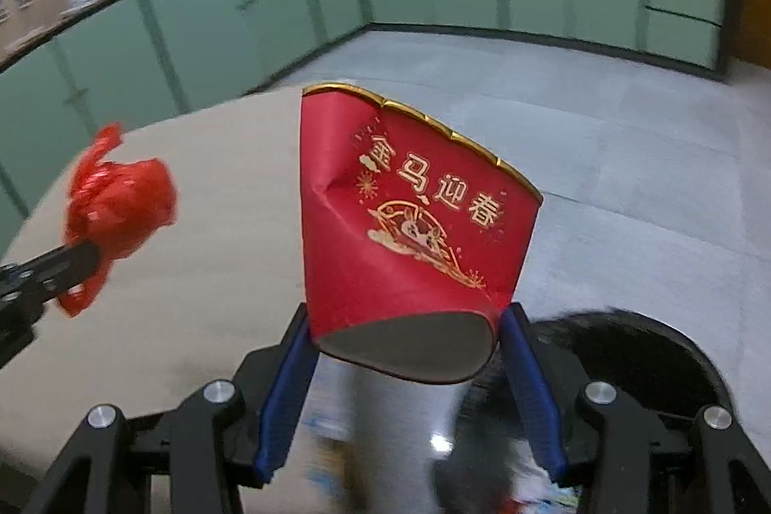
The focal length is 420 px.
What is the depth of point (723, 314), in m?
0.710
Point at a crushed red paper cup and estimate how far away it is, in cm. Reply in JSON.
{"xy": [418, 224], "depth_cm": 11.7}
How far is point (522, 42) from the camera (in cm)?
200.4
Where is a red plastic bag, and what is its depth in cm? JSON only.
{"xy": [117, 203], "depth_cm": 15.5}
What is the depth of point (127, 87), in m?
1.375
